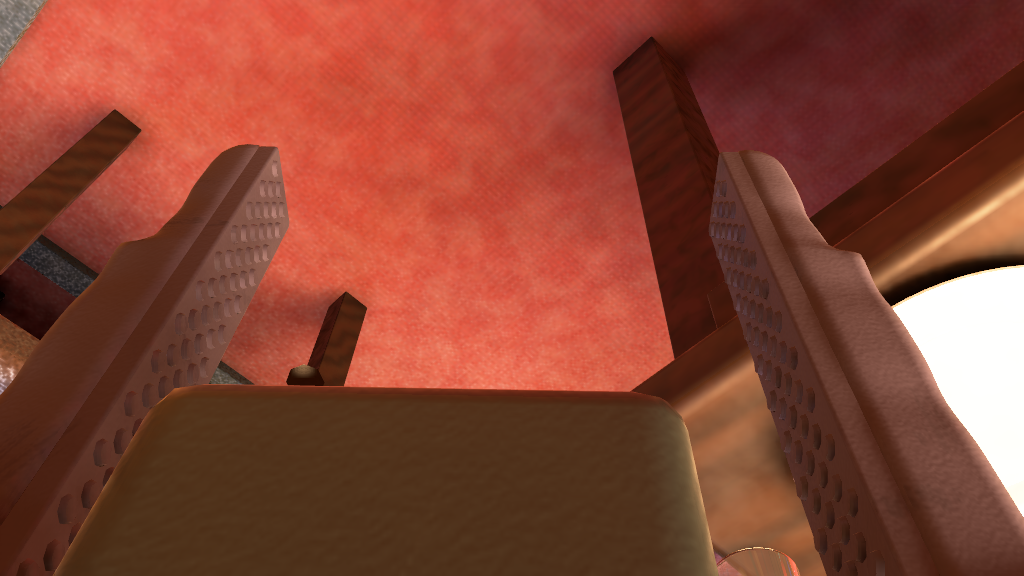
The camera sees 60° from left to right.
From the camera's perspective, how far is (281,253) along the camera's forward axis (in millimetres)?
1357

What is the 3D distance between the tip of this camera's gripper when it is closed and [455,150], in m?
1.11

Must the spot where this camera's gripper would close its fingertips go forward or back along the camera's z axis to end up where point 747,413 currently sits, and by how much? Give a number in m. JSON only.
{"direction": "forward", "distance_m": 0.359}

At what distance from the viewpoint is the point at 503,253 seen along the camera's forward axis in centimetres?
134.7

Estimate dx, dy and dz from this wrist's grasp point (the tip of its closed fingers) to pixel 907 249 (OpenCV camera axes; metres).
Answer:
(0.213, -0.002, 0.302)

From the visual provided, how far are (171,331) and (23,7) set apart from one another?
124.7cm

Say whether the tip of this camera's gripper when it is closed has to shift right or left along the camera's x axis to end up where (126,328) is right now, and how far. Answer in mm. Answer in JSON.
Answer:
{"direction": "left", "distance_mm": 46}

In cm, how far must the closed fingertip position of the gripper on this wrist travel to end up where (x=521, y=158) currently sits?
110.8

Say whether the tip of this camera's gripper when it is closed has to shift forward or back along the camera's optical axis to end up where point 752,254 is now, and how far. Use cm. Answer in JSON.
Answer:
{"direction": "back", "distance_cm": 3.3}

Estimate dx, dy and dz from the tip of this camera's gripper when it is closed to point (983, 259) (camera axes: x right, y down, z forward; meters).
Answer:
(0.252, 0.004, 0.300)

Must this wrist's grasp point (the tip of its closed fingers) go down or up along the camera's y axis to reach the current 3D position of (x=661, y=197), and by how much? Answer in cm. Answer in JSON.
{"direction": "up", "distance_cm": 6.6}

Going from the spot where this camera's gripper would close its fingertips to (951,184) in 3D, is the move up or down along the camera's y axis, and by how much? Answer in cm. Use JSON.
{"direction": "up", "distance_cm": 3.6}

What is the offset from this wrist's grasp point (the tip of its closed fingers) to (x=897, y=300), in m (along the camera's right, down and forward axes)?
(0.213, 0.026, 0.315)

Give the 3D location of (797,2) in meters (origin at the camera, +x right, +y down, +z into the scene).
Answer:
(0.368, -0.368, 1.137)

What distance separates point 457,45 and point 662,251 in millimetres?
548

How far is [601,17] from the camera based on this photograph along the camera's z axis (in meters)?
1.15

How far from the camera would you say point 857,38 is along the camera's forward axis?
116.0cm

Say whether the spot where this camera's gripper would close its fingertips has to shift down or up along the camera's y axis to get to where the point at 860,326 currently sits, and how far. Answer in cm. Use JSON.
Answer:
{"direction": "down", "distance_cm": 2.4}

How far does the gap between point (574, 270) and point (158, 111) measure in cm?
64.4

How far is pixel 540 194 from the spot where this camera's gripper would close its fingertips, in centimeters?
113.2
